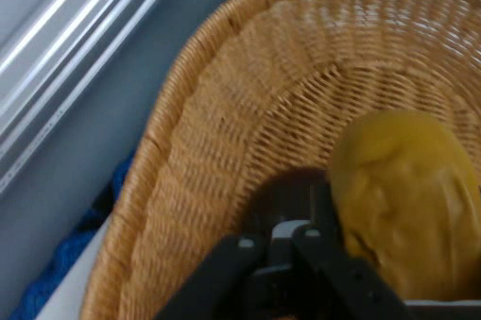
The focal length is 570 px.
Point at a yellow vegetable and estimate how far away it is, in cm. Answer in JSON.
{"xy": [406, 193], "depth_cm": 14.4}
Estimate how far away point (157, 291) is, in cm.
33.9
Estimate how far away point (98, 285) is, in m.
0.31
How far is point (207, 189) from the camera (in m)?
0.37
